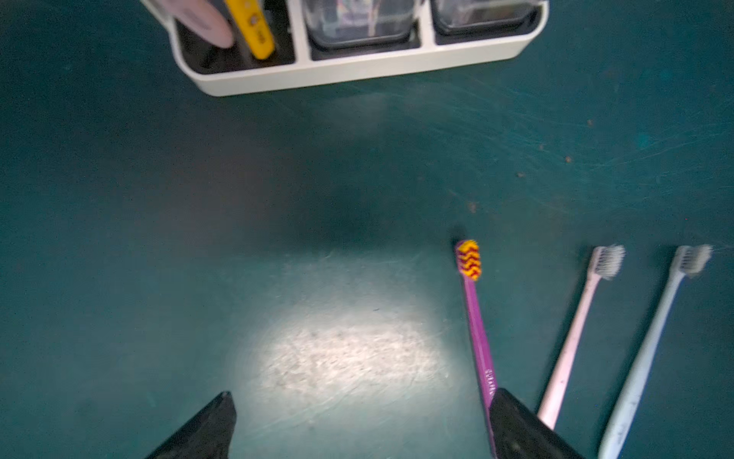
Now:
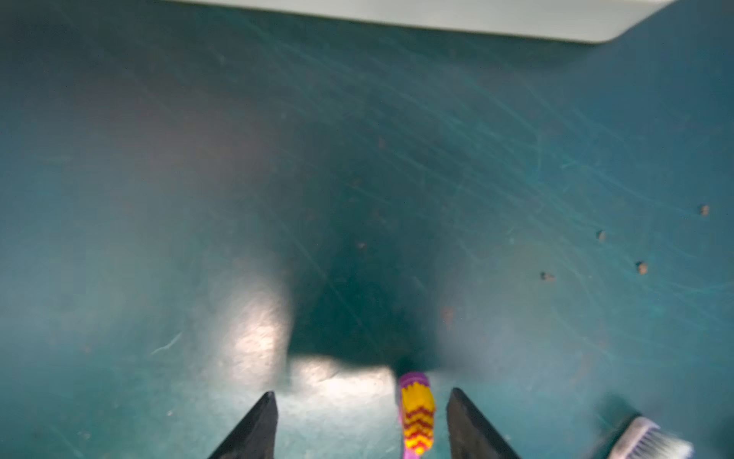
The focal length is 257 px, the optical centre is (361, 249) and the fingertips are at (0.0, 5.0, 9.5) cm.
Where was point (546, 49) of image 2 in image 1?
[488, 66]
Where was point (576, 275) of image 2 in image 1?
[534, 170]
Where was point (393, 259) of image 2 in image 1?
[437, 182]
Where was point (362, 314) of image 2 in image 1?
[426, 215]
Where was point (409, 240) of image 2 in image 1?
[443, 170]
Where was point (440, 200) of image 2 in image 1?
[455, 146]
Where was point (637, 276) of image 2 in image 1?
[566, 164]
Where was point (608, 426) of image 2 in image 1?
[581, 258]
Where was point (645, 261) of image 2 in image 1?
[568, 155]
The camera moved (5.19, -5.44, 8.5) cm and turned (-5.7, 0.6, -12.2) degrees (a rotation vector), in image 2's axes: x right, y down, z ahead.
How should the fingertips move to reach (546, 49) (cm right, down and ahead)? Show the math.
Same point in image 1: (488, 66)
Lens distortion: small, but non-square pixels can throw off triangulation
Estimated depth ~ 8.3 cm
Right of the camera ~ 6.0 cm
Down from the camera ~ -6.1 cm
Offset = (right, down, depth) - fingertips = (6.0, -6.1, 8.3) - (0.0, 5.0, 9.5) = (6.0, -11.1, -1.2) cm
Would closing now pinch that exact spot? no
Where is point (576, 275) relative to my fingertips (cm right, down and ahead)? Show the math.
Same point in image 1: (534, 170)
Lens distortion: small, but non-square pixels can throw off triangulation
Estimated depth ~ 10.1 cm
Right of the camera = (x - centre x) * depth / focal length = (576 - 361) * 10.1 / 257 = 8.4 cm
Down from the camera = (y - centre y) * depth / focal length = (275 - 249) * 10.1 / 257 = 1.0 cm
Offset = (right, down, depth) - fingertips = (8.4, 1.0, 10.1) - (0.0, 5.0, 9.5) = (8.4, -4.0, 0.6) cm
Would closing now pinch that exact spot? no
